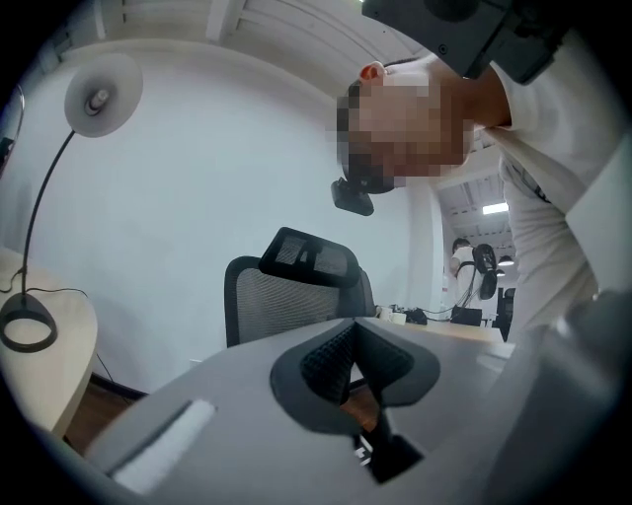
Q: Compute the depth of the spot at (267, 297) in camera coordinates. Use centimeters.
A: 50.3cm.
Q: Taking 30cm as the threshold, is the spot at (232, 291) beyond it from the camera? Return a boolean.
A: True
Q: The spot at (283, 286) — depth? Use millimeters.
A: 533mm.
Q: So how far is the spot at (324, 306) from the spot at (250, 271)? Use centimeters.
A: 32.8cm.
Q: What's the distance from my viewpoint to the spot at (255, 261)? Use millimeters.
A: 493mm.
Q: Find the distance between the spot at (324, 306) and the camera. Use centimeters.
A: 60.3cm.
